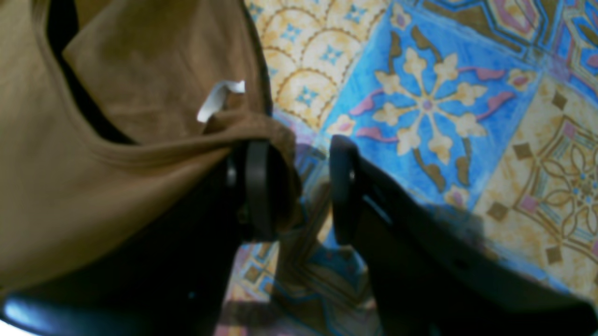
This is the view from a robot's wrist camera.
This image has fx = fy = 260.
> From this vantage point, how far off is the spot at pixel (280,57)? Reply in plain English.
The depth is 154 mm.
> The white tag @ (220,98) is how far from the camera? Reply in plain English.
Maybe 134 mm.
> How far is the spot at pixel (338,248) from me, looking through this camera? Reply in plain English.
It's 134 mm away.
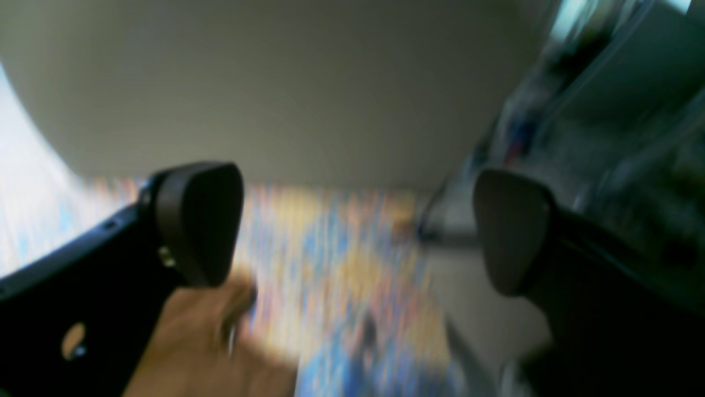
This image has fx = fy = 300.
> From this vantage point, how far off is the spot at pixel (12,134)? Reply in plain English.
The depth is 617 mm.
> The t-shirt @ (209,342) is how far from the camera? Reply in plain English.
Maybe 458 mm.
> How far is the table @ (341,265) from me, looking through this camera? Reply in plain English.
It's 588 mm away.
